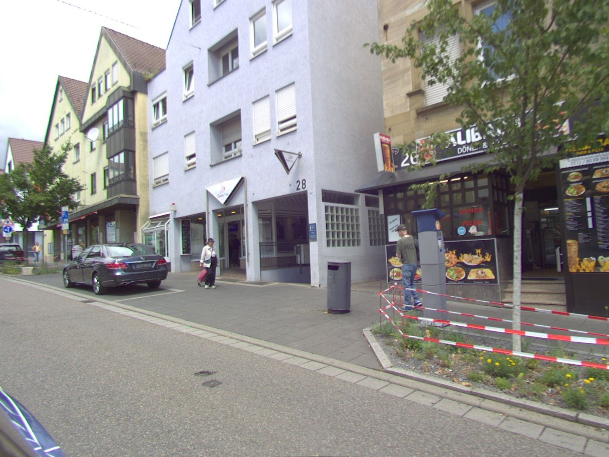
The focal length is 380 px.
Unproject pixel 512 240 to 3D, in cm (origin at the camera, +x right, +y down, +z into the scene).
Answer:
(461, 25, 820)

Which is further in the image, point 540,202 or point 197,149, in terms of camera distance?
point 197,149

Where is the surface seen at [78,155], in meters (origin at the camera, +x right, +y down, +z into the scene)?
(-16.34, -5.16, 28.30)

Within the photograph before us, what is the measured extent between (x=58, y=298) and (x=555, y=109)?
12.9m

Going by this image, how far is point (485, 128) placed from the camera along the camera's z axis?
414 cm

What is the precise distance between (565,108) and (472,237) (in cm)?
469

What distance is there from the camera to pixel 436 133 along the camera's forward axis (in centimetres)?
523

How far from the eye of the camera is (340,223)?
466 inches

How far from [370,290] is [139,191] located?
14.7 meters

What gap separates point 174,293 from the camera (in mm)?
11273

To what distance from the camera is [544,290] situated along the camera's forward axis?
7237 mm

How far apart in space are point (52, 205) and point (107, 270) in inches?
509

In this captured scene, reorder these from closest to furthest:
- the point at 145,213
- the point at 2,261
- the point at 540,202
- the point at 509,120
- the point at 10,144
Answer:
the point at 509,120 → the point at 540,202 → the point at 145,213 → the point at 2,261 → the point at 10,144

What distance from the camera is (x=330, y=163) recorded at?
38.7 feet

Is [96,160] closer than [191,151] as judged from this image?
No

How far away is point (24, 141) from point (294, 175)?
4796cm

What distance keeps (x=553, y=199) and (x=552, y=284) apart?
4.58 metres

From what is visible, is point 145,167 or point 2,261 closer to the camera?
point 145,167

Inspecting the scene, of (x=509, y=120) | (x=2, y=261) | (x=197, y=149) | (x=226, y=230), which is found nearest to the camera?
(x=509, y=120)

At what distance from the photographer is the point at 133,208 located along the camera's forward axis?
68.3ft

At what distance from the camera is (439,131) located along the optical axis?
4.77 meters

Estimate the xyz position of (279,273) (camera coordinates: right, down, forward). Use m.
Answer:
(-0.91, 1.62, 14.20)

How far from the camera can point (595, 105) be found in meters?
3.64
